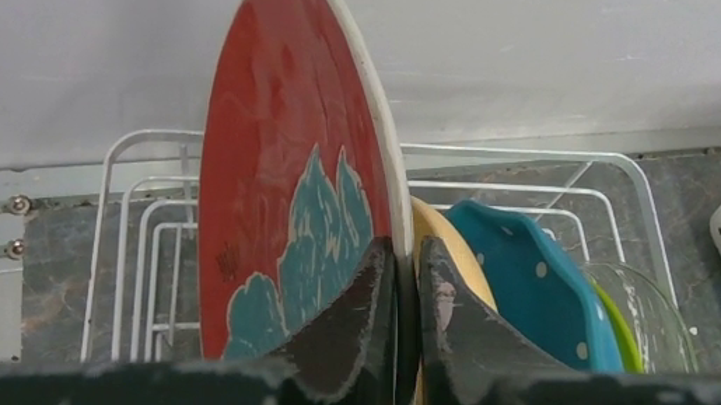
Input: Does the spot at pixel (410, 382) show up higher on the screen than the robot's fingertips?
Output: No
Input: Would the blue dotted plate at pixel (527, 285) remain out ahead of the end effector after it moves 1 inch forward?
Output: Yes
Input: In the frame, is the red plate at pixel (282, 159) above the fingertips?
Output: Yes
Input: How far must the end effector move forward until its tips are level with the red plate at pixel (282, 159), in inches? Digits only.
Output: 2.1
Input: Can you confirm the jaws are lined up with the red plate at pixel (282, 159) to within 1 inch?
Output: No
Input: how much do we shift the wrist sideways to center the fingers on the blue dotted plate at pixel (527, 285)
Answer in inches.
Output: 2.1 to the right
